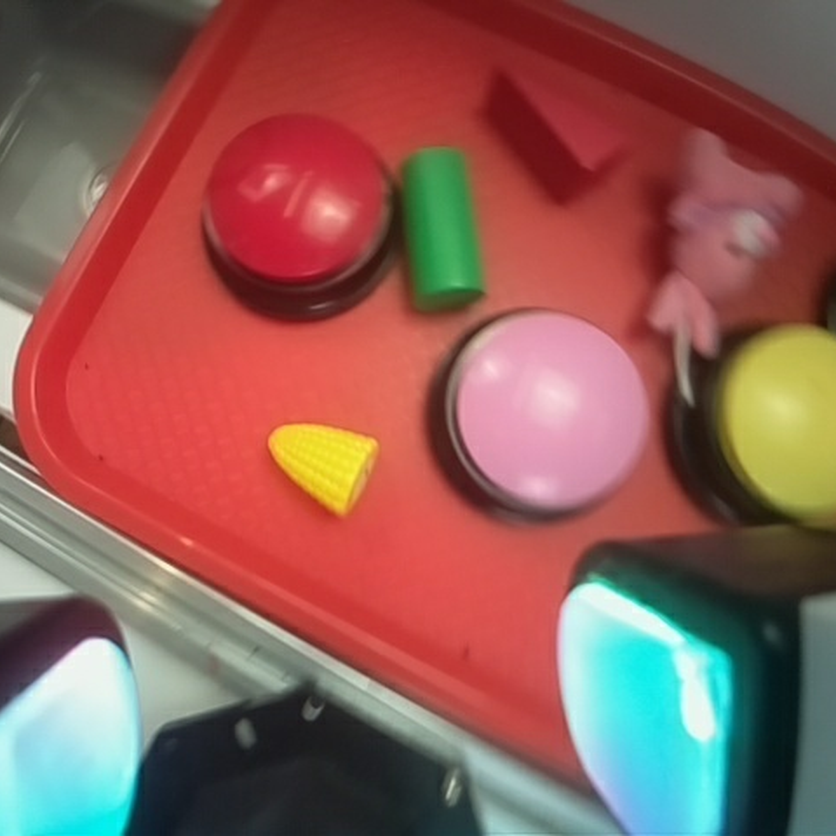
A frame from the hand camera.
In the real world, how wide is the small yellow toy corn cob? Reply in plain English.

The width of the small yellow toy corn cob is 0.027 m.

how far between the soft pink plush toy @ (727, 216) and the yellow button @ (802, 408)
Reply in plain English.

The straight-line distance between the soft pink plush toy @ (727, 216) and the yellow button @ (802, 408) is 0.082 m.

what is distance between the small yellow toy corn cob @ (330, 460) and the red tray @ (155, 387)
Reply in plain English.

The distance of the small yellow toy corn cob @ (330, 460) from the red tray @ (155, 387) is about 0.089 m.

